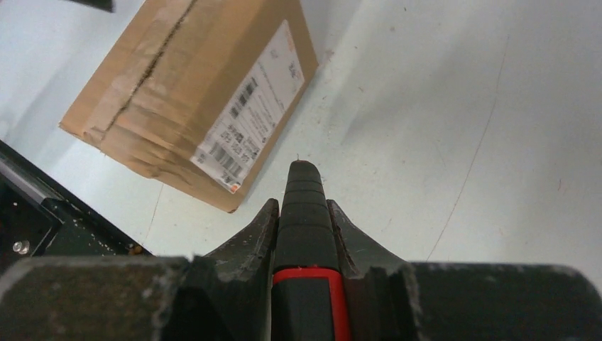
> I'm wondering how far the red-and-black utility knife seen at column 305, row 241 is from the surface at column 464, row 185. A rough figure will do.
22 centimetres
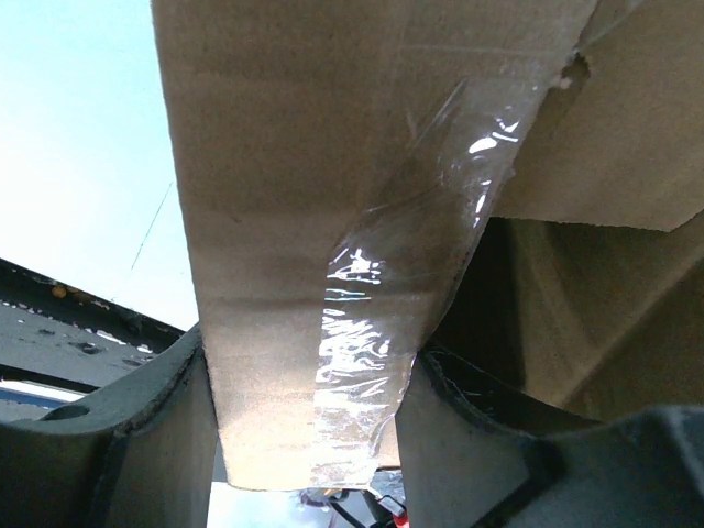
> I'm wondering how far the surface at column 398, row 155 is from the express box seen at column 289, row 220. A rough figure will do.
2 centimetres
